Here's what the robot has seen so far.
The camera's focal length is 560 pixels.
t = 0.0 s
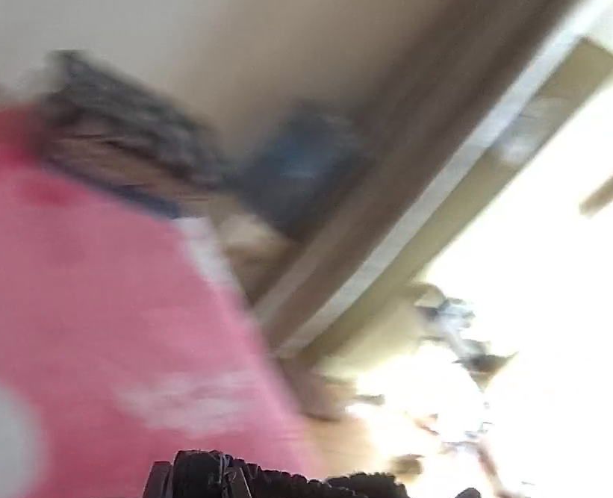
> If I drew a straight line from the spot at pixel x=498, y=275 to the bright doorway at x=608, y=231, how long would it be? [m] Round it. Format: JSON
{"value_m": 0.6}
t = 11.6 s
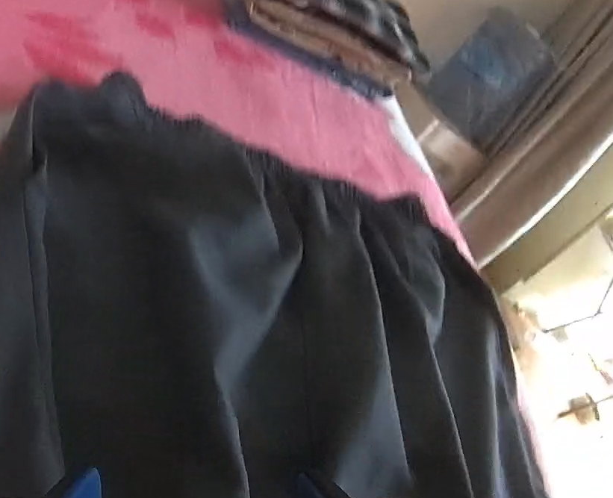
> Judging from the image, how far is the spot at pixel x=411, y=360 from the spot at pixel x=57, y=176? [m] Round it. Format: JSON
{"value_m": 0.2}
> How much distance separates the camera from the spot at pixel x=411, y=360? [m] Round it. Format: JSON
{"value_m": 0.3}
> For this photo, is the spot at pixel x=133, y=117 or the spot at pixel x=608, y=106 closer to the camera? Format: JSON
{"value": "spot at pixel x=133, y=117"}
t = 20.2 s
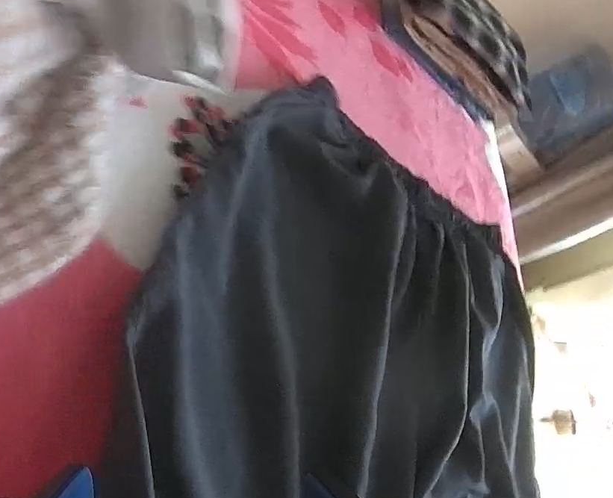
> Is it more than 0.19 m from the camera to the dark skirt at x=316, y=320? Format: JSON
{"value": true}
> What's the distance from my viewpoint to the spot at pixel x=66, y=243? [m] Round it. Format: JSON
{"value_m": 0.2}
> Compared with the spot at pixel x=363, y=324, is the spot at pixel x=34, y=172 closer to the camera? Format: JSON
{"value": true}
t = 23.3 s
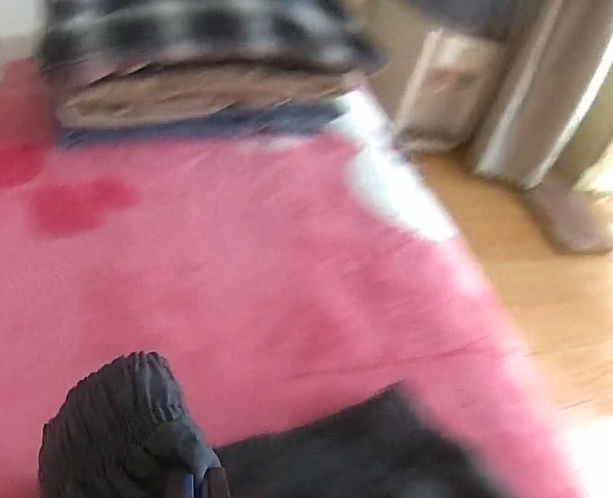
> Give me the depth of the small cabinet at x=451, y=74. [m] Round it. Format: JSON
{"value_m": 1.3}
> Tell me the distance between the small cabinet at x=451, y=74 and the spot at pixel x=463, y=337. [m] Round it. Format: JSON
{"value_m": 1.1}
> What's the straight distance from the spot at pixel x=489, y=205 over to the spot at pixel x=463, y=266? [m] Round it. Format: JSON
{"value_m": 1.0}
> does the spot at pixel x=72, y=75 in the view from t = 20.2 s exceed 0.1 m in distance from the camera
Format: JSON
{"value": true}
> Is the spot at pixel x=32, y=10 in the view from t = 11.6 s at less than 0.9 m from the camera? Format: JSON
{"value": true}
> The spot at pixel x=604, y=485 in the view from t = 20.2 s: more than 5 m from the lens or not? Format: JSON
{"value": false}
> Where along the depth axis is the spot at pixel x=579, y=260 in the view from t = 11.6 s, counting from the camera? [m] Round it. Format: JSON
{"value_m": 1.8}
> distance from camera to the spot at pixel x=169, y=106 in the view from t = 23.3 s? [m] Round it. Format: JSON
{"value_m": 0.4}
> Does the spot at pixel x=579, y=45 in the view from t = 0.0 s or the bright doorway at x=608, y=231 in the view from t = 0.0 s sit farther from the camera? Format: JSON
{"value": "bright doorway at x=608, y=231 in the view from t = 0.0 s"}
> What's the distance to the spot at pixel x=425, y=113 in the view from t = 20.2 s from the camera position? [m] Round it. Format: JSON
{"value_m": 0.7}
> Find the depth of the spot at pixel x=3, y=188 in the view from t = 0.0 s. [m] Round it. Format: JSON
{"value_m": 0.5}
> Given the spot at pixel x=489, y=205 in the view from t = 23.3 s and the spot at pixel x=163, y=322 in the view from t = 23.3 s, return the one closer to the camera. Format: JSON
{"value": "spot at pixel x=163, y=322 in the view from t = 23.3 s"}
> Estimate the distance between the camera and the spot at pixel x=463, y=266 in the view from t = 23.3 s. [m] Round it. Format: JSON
{"value_m": 0.4}
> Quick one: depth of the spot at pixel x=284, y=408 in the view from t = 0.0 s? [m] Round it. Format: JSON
{"value_m": 0.6}
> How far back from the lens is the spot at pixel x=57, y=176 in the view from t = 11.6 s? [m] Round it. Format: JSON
{"value_m": 0.3}
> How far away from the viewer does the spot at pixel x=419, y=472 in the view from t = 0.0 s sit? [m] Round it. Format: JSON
{"value_m": 2.0}
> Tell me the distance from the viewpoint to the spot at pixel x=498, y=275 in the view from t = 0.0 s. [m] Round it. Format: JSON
{"value_m": 2.1}
